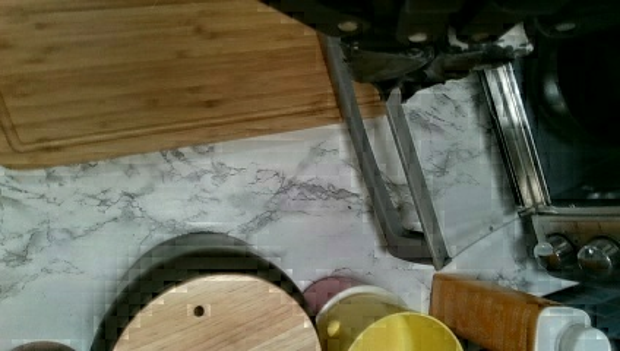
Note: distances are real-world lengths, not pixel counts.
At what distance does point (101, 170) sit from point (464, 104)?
1.336 feet

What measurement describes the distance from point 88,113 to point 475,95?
16.84 inches

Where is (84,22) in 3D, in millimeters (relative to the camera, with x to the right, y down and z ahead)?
(-210, -134, 408)

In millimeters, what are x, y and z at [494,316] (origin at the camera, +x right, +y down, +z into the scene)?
(165, 135, 419)

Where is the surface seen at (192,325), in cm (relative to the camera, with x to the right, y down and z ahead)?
(-8.0, 9.9, 29.1)

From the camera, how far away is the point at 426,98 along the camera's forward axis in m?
0.532

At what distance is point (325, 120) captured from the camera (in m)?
0.473

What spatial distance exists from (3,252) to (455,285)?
1.439ft

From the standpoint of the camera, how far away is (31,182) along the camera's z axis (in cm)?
40.3

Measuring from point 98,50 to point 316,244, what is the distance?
0.928 ft

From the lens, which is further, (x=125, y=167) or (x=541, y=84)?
(x=541, y=84)

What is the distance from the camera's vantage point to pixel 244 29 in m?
0.451

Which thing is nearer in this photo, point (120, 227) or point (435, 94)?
point (120, 227)

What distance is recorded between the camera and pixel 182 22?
434 millimetres

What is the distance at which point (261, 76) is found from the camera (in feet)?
1.489

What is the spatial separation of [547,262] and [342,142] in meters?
0.260

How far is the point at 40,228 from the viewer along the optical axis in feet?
1.326

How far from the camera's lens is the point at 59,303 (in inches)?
16.06

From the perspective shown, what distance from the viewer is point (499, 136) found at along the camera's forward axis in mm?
538

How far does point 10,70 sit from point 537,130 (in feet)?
1.765
